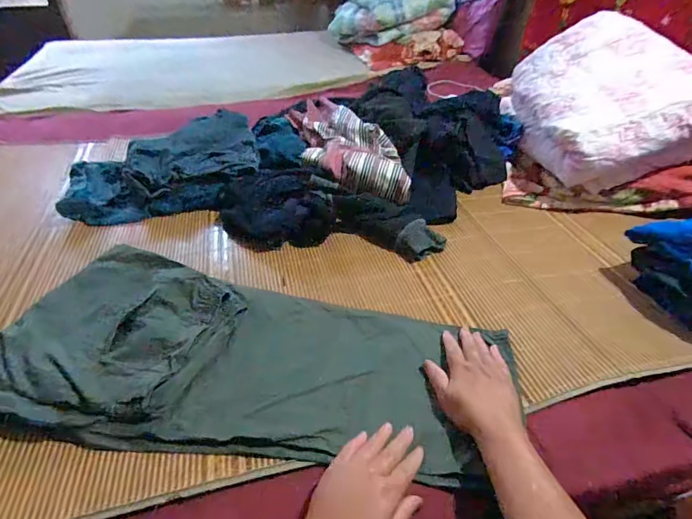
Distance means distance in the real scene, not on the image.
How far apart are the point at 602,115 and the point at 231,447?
90.1 cm

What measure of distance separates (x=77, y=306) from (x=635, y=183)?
104.5 centimetres

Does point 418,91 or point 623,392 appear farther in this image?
point 418,91

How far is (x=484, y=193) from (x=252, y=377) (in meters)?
0.655

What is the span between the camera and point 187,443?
46.5 centimetres

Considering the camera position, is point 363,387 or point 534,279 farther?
point 534,279

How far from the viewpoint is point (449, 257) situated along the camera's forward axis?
765 mm

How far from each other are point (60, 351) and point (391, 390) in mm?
442

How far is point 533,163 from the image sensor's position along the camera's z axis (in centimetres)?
96.2

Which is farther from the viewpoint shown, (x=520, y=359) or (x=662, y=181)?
(x=662, y=181)

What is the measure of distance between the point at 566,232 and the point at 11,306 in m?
0.978

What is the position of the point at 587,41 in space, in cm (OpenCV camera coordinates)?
(56.2, -50.8, 96.3)

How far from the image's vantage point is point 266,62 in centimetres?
187.8

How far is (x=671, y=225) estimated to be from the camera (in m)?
0.638

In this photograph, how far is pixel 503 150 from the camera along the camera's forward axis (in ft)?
3.234

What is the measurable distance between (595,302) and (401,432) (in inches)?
15.95

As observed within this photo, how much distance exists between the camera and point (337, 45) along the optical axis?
6.071 ft

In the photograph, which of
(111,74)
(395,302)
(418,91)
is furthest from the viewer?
(111,74)

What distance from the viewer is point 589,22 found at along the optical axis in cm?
100.9

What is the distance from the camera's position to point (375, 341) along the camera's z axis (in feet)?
1.947

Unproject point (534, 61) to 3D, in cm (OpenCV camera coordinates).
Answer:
(47.4, -49.7, 104.0)

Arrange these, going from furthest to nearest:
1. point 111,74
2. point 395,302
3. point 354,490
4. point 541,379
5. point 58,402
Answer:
point 111,74 → point 395,302 → point 541,379 → point 58,402 → point 354,490

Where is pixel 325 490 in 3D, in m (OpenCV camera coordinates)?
(-0.020, 0.228, 0.408)
